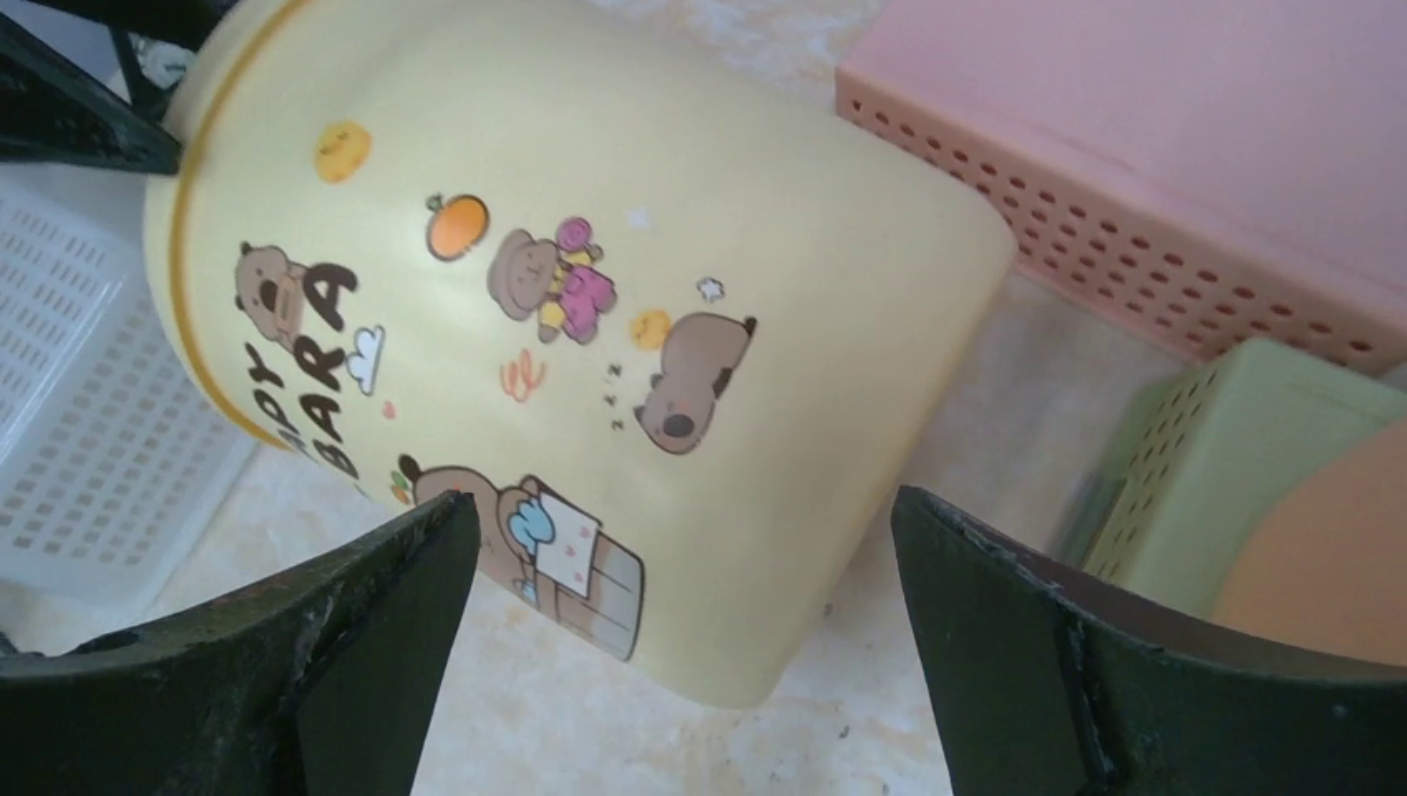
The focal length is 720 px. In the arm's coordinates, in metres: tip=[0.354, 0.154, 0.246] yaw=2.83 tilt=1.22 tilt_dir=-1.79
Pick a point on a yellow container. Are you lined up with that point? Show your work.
Yellow container: at (559, 282)
Where the gripper would land if lowered straight down: (715, 527)
Offset right in the image ≈ -0.038 m
Offset up in the image ≈ 0.062 m
Image right, in the arm's axes = (cos(yaw), sin(yaw)) = (cos(2.83), sin(2.83)) = (-0.952, 0.307)
Image up, in the arm's axes = (-sin(yaw), cos(yaw)) = (-0.307, -0.952)
Move = offset right × image right + offset up × image up = -0.038 × (-0.952, 0.307) + 0.062 × (-0.307, -0.952) = (0.017, -0.071) m
Target = tip + move = (0.354, 0.154) + (0.017, -0.071) = (0.371, 0.083) m
Distance to move = √(0.017² + (-0.071)²) = 0.073 m
Lined up (within 0.02 m)? 0.073 ≥ 0.02, so no
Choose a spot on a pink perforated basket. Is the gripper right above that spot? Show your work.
Pink perforated basket: at (1175, 133)
Where the gripper would land if lowered straight down: (715, 527)
Offset right in the image ≈ 0.177 m
Offset up in the image ≈ 0.178 m
Image right, in the arm's axes = (cos(yaw), sin(yaw)) = (cos(2.83), sin(2.83)) = (-0.952, 0.307)
Image up, in the arm's axes = (-sin(yaw), cos(yaw)) = (-0.307, -0.952)
Move = offset right × image right + offset up × image up = 0.177 × (-0.952, 0.307) + 0.178 × (-0.307, -0.952) = (-0.223, -0.115) m
Target = tip + move = (0.354, 0.154) + (-0.223, -0.115) = (0.131, 0.039) m
Distance to move = √((-0.223)² + (-0.115)²) = 0.251 m
Lined up (within 0.02 m)? 0.251 ≥ 0.02, so no
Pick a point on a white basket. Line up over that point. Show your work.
White basket: at (125, 456)
Where the gripper would land if lowered straight down: (715, 527)
Offset right in the image ≈ -0.383 m
Offset up in the image ≈ 0.075 m
Image right, in the arm's axes = (cos(yaw), sin(yaw)) = (cos(2.83), sin(2.83)) = (-0.952, 0.307)
Image up, in the arm's axes = (-sin(yaw), cos(yaw)) = (-0.307, -0.952)
Move = offset right × image right + offset up × image up = -0.383 × (-0.952, 0.307) + 0.075 × (-0.307, -0.952) = (0.342, -0.189) m
Target = tip + move = (0.354, 0.154) + (0.342, -0.189) = (0.696, -0.035) m
Distance to move = √(0.342² + (-0.189)²) = 0.391 m
Lined up before moving (within 0.02 m)? 0.391 ≥ 0.02, so no
